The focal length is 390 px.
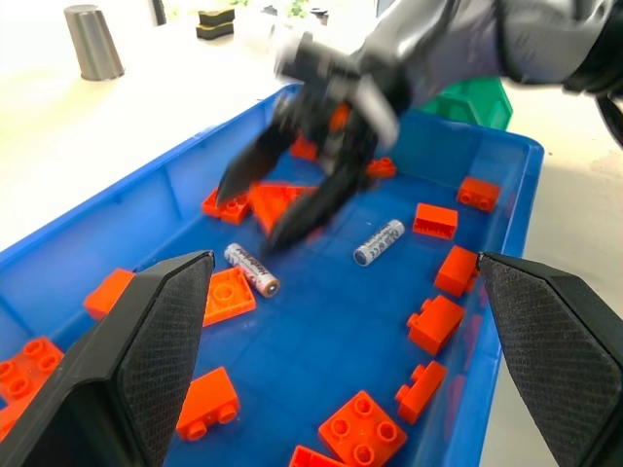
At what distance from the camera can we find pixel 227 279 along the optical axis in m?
0.24

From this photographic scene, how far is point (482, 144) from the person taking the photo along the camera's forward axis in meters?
0.30

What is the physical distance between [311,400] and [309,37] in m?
0.20

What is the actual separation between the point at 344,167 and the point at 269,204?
7.3cm

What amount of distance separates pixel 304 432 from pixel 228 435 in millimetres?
36

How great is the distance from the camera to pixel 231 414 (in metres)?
0.18

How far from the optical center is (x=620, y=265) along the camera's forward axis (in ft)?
0.91

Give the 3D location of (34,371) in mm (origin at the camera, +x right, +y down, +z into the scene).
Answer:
(-138, 65, 188)

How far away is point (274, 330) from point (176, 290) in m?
0.15

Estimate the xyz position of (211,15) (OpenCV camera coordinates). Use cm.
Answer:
(-17.3, -39.1, 65.3)

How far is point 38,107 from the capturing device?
0.46m

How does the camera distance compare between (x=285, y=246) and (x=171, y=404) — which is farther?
(x=285, y=246)

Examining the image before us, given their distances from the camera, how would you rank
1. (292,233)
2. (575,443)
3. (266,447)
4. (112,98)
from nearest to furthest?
(575,443), (266,447), (292,233), (112,98)

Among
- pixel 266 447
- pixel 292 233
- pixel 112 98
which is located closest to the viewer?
pixel 266 447

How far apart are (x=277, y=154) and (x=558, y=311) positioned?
240mm

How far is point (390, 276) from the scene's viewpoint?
253mm

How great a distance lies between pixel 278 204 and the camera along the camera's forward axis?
11.10 inches

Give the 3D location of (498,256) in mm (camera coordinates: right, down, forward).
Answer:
(49, 4, 98)

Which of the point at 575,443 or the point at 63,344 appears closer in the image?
the point at 575,443

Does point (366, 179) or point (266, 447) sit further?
point (366, 179)

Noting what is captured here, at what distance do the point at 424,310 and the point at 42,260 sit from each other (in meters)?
0.21

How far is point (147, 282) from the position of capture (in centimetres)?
7.4

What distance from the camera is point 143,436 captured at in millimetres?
62
